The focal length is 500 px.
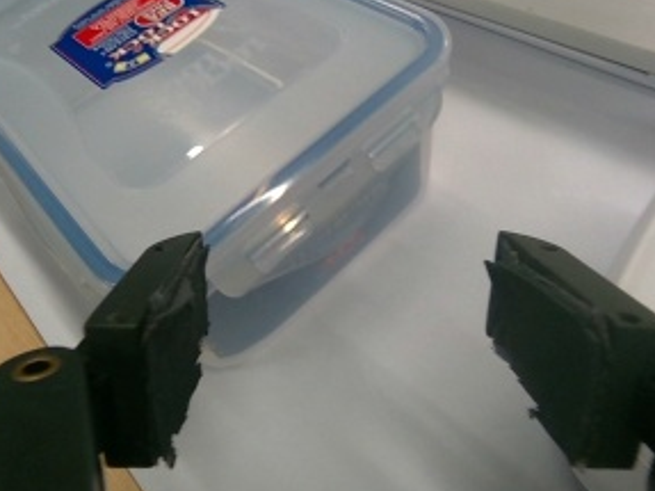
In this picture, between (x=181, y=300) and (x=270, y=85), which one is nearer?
(x=181, y=300)

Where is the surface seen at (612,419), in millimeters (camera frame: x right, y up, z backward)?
(38, -23, -68)

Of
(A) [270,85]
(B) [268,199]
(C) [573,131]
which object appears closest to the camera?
(B) [268,199]

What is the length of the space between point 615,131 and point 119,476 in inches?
8.77

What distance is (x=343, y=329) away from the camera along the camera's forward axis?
175mm

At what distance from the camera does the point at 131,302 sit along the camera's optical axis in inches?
2.89

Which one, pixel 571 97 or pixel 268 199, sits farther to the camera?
pixel 571 97

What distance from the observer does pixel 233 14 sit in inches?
6.78

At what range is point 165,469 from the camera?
15.9 centimetres

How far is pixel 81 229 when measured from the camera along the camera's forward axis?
0.427ft

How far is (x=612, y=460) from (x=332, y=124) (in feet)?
0.328

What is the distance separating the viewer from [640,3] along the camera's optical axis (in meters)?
0.216

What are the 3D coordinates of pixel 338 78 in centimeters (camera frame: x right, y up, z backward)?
(0.3, 5.0, -14.7)

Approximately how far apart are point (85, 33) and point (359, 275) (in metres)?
0.137

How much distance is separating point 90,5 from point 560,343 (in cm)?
20.3

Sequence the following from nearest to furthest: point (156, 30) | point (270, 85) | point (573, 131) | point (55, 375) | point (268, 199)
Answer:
1. point (55, 375)
2. point (268, 199)
3. point (270, 85)
4. point (156, 30)
5. point (573, 131)

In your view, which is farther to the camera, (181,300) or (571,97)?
(571,97)

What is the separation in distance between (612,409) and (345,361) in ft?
0.352

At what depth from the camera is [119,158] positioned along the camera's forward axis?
0.144 metres

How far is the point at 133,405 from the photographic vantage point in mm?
69

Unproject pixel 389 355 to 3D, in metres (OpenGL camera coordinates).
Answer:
(0.020, -0.037, -0.168)

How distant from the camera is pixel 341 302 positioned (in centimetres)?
18.1

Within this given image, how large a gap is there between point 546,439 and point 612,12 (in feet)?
0.593
